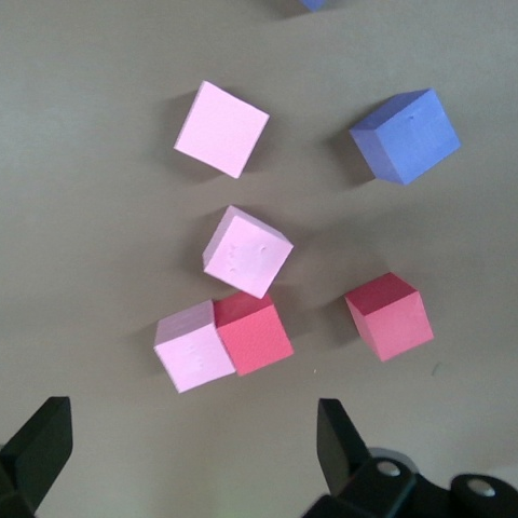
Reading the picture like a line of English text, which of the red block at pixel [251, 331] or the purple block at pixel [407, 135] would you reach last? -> the purple block
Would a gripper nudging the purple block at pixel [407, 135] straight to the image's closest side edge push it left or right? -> right
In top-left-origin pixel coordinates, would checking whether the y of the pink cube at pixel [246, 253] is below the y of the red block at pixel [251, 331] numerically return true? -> yes
